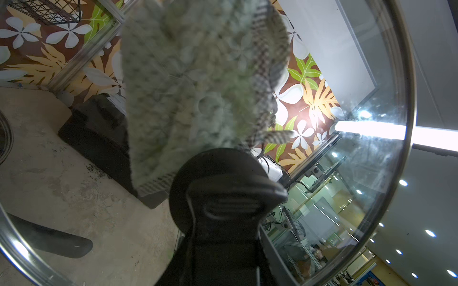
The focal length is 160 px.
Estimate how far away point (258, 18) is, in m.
0.089
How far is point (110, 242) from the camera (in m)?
0.420
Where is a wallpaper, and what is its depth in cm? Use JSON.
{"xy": [39, 47], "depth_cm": 51.2}
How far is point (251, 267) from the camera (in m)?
0.074
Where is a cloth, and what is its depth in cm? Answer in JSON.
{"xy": [205, 52], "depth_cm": 8.4}
